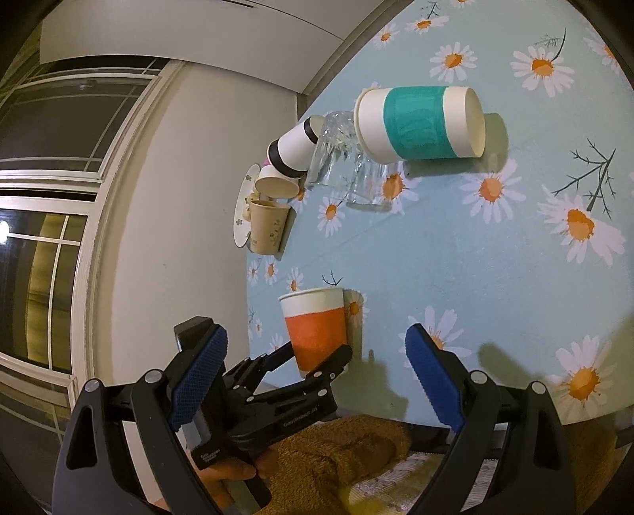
Please estimate how far point (373, 344) lies from point (464, 257). Report lengths in millimetres. Just the number.
Answer: 123
Tell me the distance from the camera to point (373, 344). Report lengths in millimetres. Just the number.
Answer: 229
What's the depth to point (297, 71) (millimetres)? Just the number.
Answer: 1190
Checking: how far is point (151, 174) from my camera right now (millimetres)? Just the number.
Answer: 757
Quick check: how far is point (133, 132) from point (200, 386) (millimetres)? Just the number.
Answer: 1154
what depth is point (464, 257) at
Report lengths in millimetres. Just the number.
Answer: 158
Does the camera see point (200, 386) from a shorter distance than point (133, 132)? Reply YES or NO.
Answer: YES
